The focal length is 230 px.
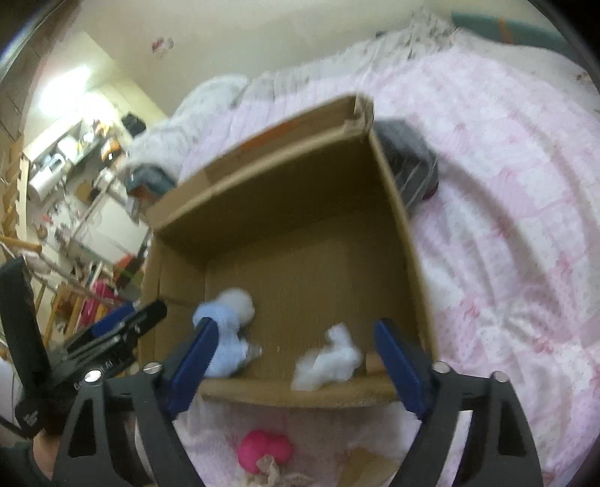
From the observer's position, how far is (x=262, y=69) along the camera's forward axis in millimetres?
1131

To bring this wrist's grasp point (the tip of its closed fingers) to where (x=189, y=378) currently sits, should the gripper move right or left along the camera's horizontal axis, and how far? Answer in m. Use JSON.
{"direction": "left", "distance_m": 0.045}

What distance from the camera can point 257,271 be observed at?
29.0 centimetres

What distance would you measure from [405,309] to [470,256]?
0.298 feet

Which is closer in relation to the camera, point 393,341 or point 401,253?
point 393,341

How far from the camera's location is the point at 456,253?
0.197m

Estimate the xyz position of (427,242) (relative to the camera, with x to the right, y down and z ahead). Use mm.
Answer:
(140, -19, 222)

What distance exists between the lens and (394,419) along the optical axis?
14.2 centimetres

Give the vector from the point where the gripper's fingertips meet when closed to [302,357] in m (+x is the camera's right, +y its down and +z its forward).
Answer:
(0.004, 0.064, 0.092)

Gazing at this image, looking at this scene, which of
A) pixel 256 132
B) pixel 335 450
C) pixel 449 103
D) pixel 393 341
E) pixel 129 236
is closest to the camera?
pixel 393 341

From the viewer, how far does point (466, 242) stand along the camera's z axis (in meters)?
0.195

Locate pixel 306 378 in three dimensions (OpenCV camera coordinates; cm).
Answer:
(0.7, 9.3, 16.4)

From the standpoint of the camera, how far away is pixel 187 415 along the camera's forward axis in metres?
0.236

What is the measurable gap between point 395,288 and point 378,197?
96 millimetres

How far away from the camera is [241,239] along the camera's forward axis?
0.299 meters

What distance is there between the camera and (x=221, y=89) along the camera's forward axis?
85.9 centimetres

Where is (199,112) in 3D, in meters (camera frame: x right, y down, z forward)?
(-0.370, -0.553, 0.681)

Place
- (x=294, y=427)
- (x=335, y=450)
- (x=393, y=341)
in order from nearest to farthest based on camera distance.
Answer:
(x=393, y=341) < (x=335, y=450) < (x=294, y=427)

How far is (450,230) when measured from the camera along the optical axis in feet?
0.695

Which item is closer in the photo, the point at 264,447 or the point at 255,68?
the point at 264,447

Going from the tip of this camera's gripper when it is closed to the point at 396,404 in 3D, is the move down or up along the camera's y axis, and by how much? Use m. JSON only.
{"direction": "down", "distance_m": 0.082}

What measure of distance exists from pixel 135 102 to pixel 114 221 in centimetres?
192.5

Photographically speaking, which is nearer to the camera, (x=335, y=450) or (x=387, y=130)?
(x=335, y=450)

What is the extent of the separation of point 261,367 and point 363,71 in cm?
92.4

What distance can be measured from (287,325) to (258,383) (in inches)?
2.81

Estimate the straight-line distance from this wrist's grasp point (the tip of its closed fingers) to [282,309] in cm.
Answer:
12.7

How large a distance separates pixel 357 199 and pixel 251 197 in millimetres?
109
